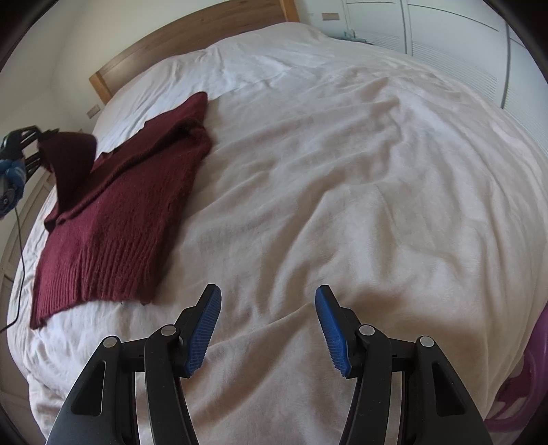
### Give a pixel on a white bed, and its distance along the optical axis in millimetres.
[343, 171], 186 millimeters

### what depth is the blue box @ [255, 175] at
I don't see any blue box in this image.

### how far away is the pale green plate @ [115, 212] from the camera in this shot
I don't see a pale green plate.

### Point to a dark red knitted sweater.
[116, 219]

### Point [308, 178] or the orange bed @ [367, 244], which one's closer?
I can't answer that: there isn't an orange bed in the photo.

